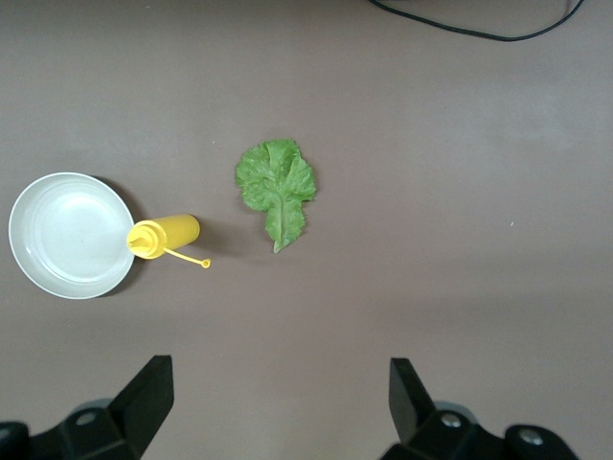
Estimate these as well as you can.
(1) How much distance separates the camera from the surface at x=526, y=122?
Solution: About 0.559m from the camera.
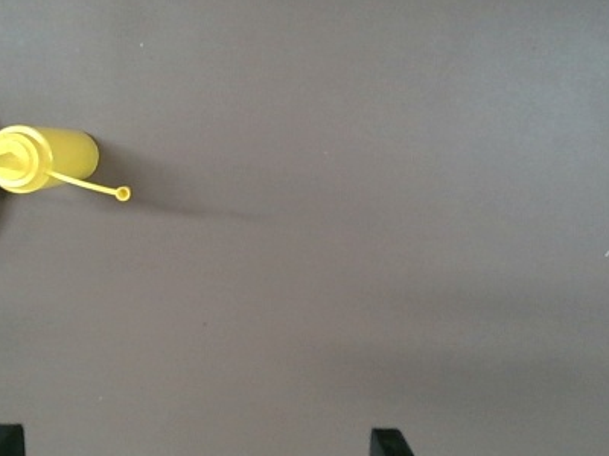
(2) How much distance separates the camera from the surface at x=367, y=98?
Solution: About 0.550m from the camera.
